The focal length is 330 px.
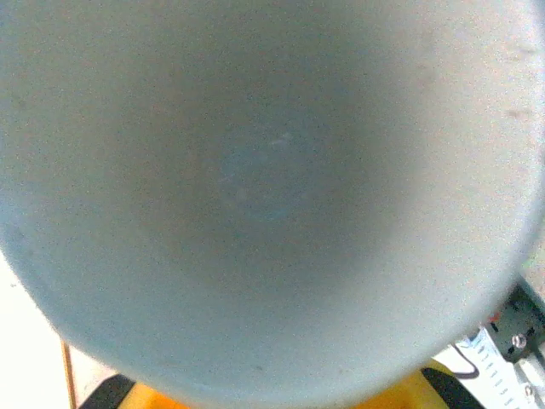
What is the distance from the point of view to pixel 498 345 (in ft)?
1.356

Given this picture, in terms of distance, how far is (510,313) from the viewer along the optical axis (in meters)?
0.408

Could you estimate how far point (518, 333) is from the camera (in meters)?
0.391

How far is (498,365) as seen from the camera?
1.341 feet

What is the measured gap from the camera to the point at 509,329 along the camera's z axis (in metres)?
0.403

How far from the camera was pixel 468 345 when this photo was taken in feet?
1.522

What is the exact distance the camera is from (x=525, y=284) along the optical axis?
39.6cm

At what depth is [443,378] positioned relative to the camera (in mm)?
59
